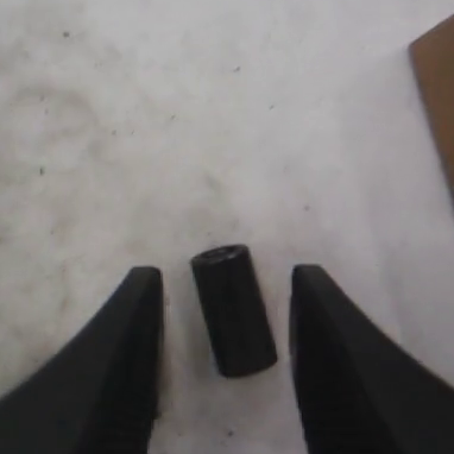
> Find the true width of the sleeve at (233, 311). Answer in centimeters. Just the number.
1.7
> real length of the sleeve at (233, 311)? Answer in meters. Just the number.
0.035
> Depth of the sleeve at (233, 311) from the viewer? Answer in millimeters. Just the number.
155
